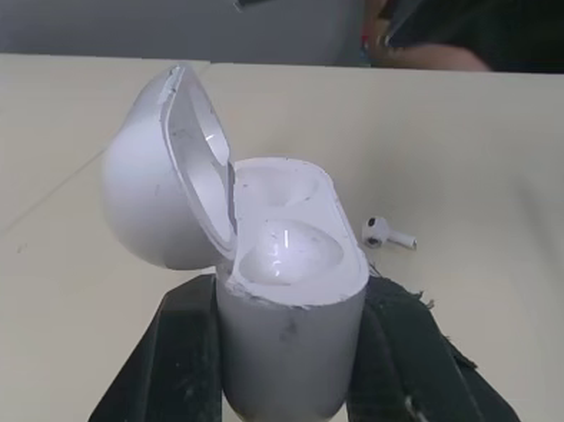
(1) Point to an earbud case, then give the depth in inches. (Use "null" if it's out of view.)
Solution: (x=278, y=258), 3 inches
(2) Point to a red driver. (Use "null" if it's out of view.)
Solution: null
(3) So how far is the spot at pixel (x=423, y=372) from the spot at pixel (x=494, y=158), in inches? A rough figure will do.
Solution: Approx. 14 inches.
